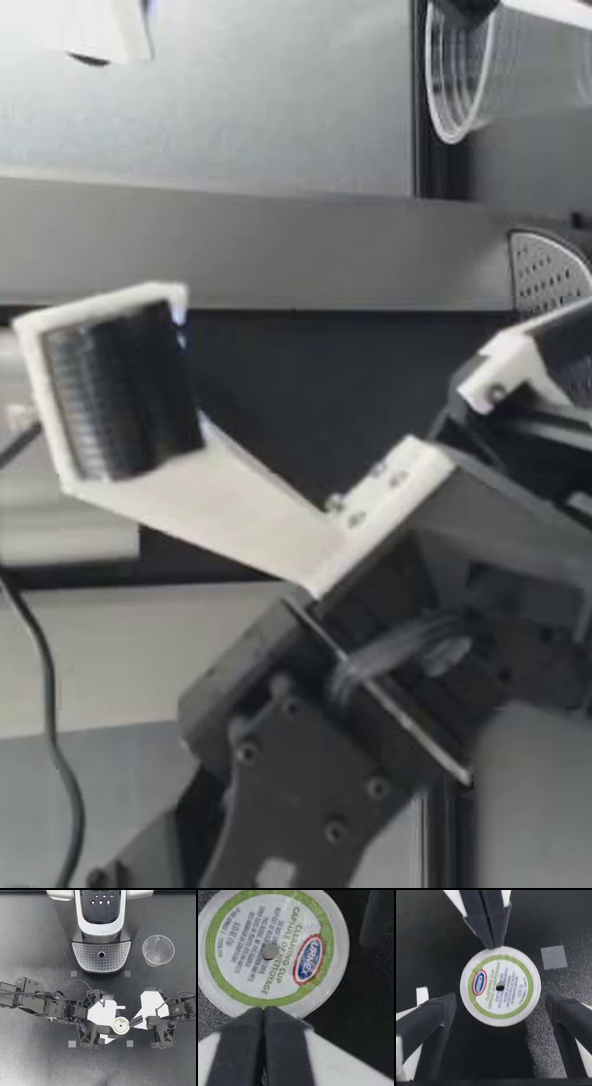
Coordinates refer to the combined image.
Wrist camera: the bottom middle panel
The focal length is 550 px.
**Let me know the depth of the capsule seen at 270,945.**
17.5 cm

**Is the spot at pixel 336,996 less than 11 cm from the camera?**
no

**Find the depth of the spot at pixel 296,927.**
17.6 cm

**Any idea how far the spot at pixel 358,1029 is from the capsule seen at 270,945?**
4.5 cm

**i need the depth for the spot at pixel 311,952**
17.5 cm

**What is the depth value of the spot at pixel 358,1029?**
19.3 cm

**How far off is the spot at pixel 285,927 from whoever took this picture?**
17.6 cm

